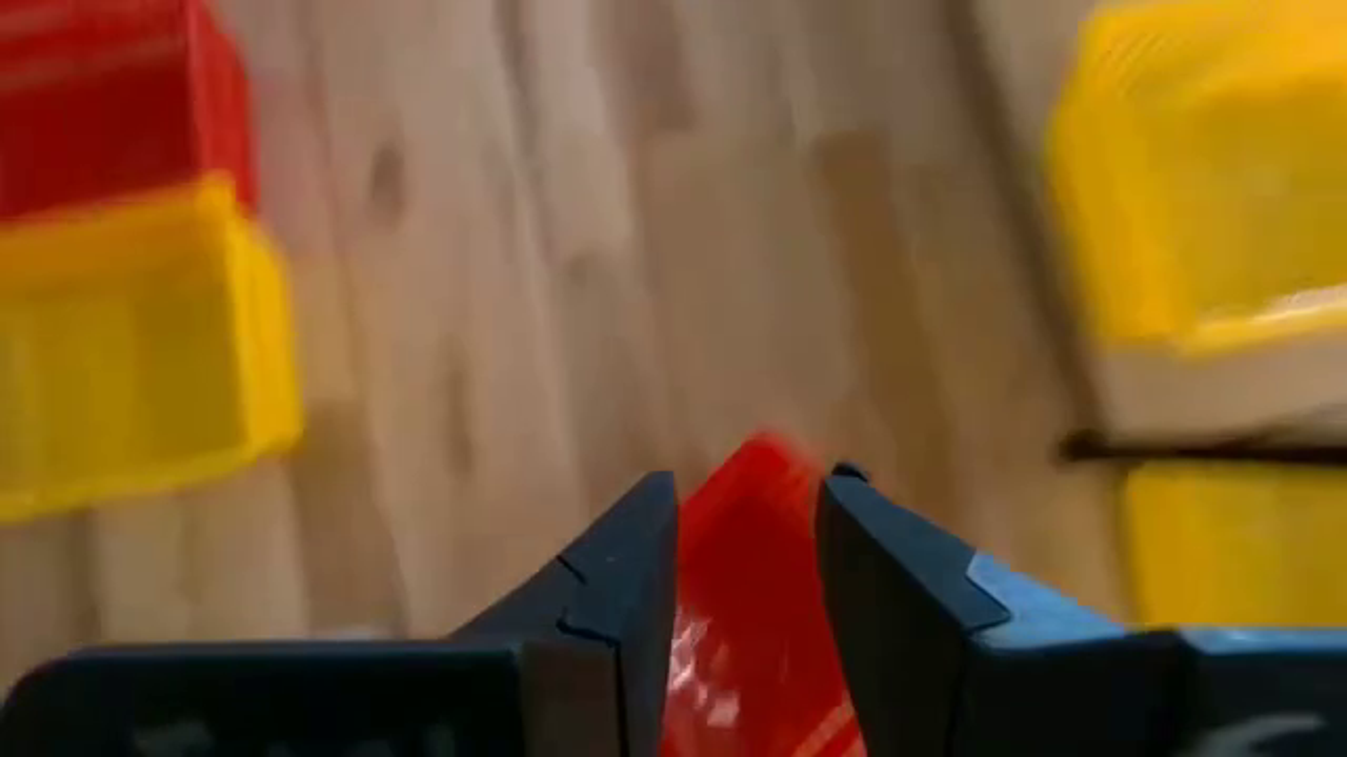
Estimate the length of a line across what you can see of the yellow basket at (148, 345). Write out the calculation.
Physical span ~ 11.5 cm
Opposite edges: (103, 206), (160, 490)
Span in the image = sqrt((160 - 103)**2 + (490 - 206)**2) = 290 px
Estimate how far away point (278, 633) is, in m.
0.290
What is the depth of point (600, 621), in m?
0.061
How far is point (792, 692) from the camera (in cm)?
27.4
